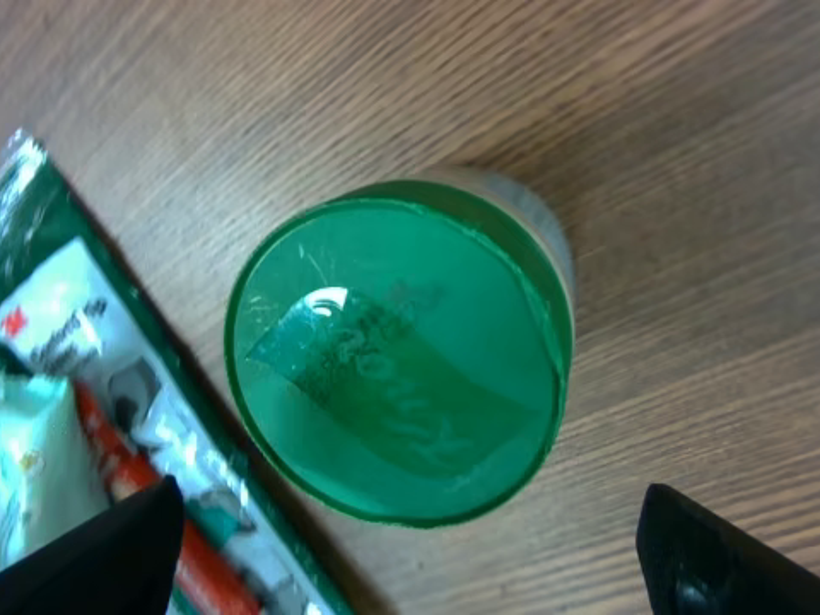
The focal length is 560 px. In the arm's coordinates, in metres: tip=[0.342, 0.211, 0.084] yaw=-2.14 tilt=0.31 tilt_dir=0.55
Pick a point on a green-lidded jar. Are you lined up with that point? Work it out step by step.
Green-lidded jar: pixel (402, 318)
Where the gripper would land: (420, 484)
Gap right in the image: about -0.004 m
Gap up in the image: about 0.032 m
Image right, in the arm's axes = (cos(yaw), sin(yaw)) = (cos(-2.14), sin(-2.14)) = (-0.539, -0.842)
Image up, in the arm's axes = (-sin(yaw), cos(yaw)) = (0.842, -0.539)
Move = gap right * image right + gap up * image up = -0.004 * (-0.539, -0.842) + 0.032 * (0.842, -0.539) = (0.029, -0.014) m
New position = tip + move = (0.342, 0.211) + (0.029, -0.014) = (0.371, 0.197) m
Distance to move = sqrt(0.029^2 + (-0.014)^2) = 0.032 m
Lined up (within 0.02 m)? 0.032 >= 0.02, so no
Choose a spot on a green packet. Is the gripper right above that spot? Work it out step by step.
Green packet: pixel (17, 292)
Where the gripper would land: (420, 484)
Gap right in the image: about -0.188 m
Gap up in the image: about 0.001 m
Image right, in the arm's axes = (cos(yaw), sin(yaw)) = (cos(-2.14), sin(-2.14)) = (-0.539, -0.842)
Image up, in the arm's axes = (-sin(yaw), cos(yaw)) = (0.842, -0.539)
Move = gap right * image right + gap up * image up = -0.188 * (-0.539, -0.842) + 0.001 * (0.842, -0.539) = (0.102, 0.158) m
New position = tip + move = (0.342, 0.211) + (0.102, 0.158) = (0.444, 0.369) m
Distance to move = sqrt(0.102^2 + 0.158^2) = 0.188 m
Lined up (within 0.02 m)? 0.188 >= 0.02, so no
